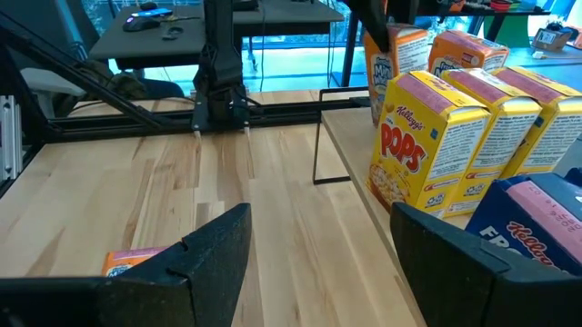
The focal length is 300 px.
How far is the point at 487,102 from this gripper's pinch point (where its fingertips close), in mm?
182

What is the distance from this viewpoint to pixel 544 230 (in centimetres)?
12.6

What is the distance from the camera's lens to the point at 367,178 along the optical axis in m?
0.330

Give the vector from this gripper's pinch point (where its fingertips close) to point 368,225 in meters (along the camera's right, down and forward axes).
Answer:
(0.102, 0.080, 0.358)

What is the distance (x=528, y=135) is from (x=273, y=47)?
11.102 ft

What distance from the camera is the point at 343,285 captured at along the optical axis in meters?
0.387

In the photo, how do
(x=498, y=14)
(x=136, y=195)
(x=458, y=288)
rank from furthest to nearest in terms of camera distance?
1. (x=498, y=14)
2. (x=136, y=195)
3. (x=458, y=288)

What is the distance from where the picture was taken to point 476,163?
243 millimetres

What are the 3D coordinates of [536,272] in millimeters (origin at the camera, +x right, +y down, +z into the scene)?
(47, 21, 57)

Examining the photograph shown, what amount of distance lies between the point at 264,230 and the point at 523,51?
4343 mm

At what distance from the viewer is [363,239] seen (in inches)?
17.57

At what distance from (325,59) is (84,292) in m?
3.365

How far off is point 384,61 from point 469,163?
15.0cm

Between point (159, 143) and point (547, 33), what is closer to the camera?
point (159, 143)

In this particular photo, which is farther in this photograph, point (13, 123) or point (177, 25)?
point (177, 25)

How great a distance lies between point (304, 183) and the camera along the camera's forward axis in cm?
54.1

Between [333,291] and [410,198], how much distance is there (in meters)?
0.193

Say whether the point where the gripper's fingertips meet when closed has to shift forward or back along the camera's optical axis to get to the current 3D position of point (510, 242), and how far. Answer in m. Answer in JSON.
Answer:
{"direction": "forward", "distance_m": 0.033}

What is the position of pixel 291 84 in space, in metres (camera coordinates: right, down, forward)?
(-0.053, -0.711, 2.657)

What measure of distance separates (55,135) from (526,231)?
767mm

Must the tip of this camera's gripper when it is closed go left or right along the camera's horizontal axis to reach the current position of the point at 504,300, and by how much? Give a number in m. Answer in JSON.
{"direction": "right", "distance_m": 0.028}

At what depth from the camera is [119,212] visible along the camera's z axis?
47.0 cm

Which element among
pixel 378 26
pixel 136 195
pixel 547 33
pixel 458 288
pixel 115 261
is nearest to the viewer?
pixel 458 288

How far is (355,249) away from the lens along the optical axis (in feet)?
1.419

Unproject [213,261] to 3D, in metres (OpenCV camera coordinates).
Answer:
(-0.020, 0.024, 0.071)

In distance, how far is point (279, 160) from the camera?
0.591 m

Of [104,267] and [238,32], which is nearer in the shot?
[104,267]
